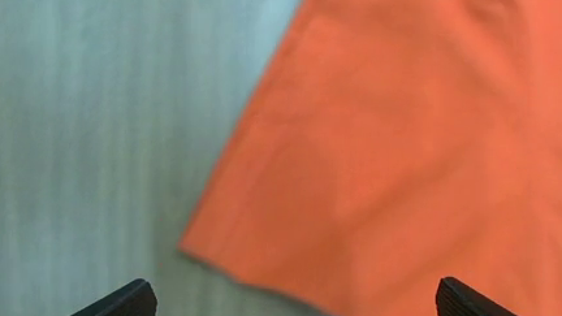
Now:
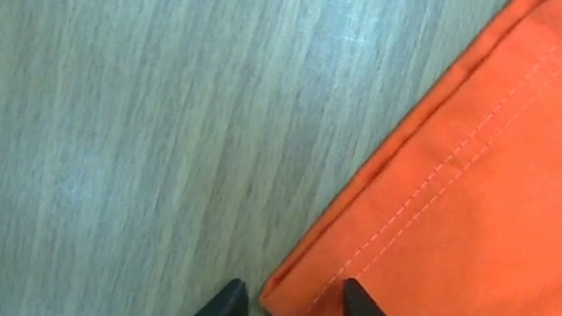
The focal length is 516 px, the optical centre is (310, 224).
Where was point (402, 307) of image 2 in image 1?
[285, 230]
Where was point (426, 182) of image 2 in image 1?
[275, 138]
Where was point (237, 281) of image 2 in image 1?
moved
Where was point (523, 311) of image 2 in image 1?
[376, 214]
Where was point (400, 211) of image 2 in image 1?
[262, 162]
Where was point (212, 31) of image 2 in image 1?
[100, 71]
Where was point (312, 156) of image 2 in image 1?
[191, 139]
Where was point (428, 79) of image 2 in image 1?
[258, 69]
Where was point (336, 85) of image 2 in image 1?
[194, 87]
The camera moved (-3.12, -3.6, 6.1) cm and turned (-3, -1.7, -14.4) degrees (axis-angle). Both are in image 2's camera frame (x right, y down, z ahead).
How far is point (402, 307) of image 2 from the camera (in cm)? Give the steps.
Same point in image 1: (285, 230)
Lens distortion: small
Corrected for the turn = (285, 230) rotated by (3, 1.7, 14.4) degrees = (303, 199)
Disparity in y = 199 − 307 = -108 px
Pixels from centre = 199 − 224 = -25 px
Depth = (focal length × move down − pixels from centre × move ahead) ÷ disparity = (516 × (-3.6) − (-25) × 6.1) ÷ (-108) = (-1857.6 − (-152.5)) ÷ (-108) = -1705.1 ÷ (-108) = 15.8 cm
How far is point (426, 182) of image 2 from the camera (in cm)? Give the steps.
Same point in image 1: (275, 138)
Lens distortion: small
Corrected for the turn = (275, 138) rotated by (3, 1.7, 14.4) degrees = (316, 106)
Disparity in x = 316 − 426 = -110 px
Pixels from centre = 316 − 310 = 6 px
Depth = (focal length × move right − pixels from centre × move ahead) ÷ disparity = (516 × (-3.12) − 6 × 6.1) ÷ (-110) = (-1609.92 − 36.6) ÷ (-110) = -1646.52 ÷ (-110) = 15.0 cm
